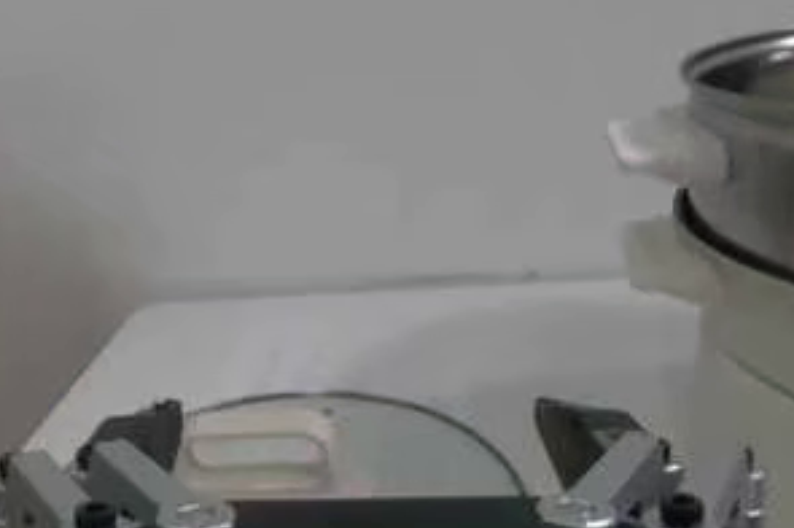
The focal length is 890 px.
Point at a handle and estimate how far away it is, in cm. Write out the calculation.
Location: (668, 149)
Edges: (612, 146), (722, 146)
Apparent size = 722 − 612 = 110 px
Real size ≈ 4.8 cm
Distance from the camera = focal length × real size / apparent size = 890 × 4.8 / 110 = 38.8 cm
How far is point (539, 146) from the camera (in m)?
0.74
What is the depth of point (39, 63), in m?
0.78
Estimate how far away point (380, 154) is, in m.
0.76
